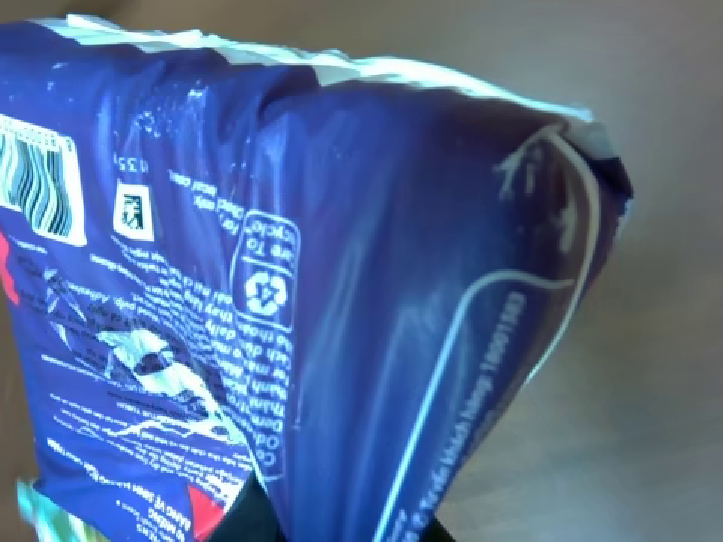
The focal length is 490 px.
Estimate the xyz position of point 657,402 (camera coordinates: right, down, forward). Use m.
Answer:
(0.165, 0.074, 0.283)

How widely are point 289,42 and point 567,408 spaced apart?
0.299 m

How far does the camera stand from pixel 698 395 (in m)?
0.275

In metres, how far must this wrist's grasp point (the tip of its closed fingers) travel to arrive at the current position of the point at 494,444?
0.253

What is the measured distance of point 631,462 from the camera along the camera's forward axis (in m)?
0.291

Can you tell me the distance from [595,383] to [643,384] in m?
0.024

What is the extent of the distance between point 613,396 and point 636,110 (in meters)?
0.160

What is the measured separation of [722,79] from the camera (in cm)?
25.6

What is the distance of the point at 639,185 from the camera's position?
27.4 cm

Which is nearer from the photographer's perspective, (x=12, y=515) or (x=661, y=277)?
(x=661, y=277)

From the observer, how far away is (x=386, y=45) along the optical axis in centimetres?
31.3

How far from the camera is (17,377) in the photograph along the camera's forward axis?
19.35 inches

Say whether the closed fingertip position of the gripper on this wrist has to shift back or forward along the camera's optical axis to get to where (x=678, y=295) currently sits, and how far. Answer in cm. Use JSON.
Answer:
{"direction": "forward", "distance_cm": 17.8}

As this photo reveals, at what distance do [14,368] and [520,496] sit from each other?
50.2 cm

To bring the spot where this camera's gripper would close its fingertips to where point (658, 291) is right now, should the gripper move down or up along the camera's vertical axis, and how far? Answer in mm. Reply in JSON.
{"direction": "up", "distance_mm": 23}

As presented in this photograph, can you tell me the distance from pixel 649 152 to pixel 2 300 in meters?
0.583

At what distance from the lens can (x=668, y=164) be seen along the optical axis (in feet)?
0.879

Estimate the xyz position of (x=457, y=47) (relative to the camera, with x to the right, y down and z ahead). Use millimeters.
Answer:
(57, -135, 298)

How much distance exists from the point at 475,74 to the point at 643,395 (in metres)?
0.209

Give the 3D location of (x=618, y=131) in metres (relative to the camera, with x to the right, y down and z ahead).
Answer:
(0.139, -0.076, 0.274)

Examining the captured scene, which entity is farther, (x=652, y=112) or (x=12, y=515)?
(x=12, y=515)

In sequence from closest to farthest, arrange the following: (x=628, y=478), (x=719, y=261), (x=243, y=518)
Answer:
(x=243, y=518) → (x=719, y=261) → (x=628, y=478)

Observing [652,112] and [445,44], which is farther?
[445,44]

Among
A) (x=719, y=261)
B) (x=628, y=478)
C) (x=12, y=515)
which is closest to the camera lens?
(x=719, y=261)

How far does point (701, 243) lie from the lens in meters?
0.267

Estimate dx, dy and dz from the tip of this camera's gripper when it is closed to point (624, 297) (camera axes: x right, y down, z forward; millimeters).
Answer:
(153, -20, 188)

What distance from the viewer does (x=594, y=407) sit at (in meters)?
0.294
